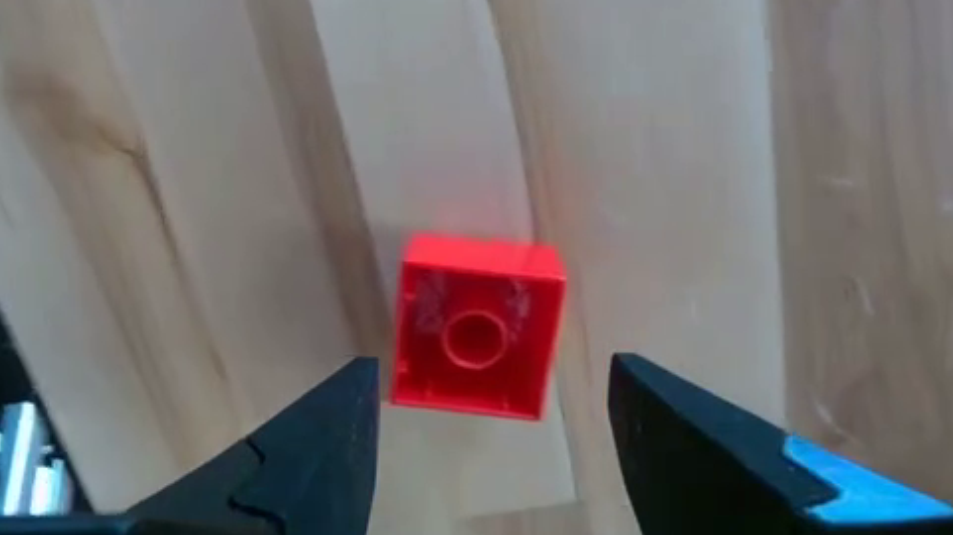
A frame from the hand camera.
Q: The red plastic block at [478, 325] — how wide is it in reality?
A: 0.031m
